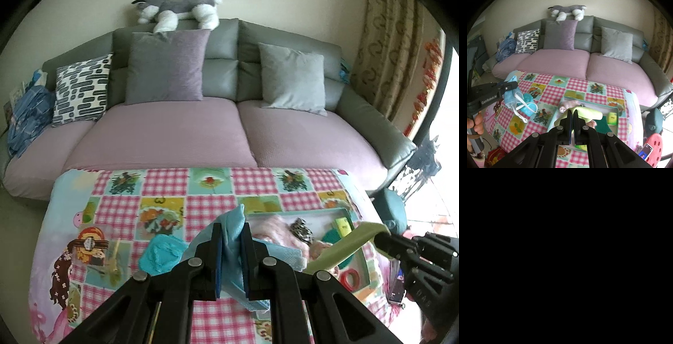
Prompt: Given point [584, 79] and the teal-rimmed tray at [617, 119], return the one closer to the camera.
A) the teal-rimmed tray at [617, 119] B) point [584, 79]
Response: A

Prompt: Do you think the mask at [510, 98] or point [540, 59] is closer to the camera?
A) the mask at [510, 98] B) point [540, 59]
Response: A

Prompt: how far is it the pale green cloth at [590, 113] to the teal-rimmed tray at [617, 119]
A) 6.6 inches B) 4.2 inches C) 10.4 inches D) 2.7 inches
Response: C

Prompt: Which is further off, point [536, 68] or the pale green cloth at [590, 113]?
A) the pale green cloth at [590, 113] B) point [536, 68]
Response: B

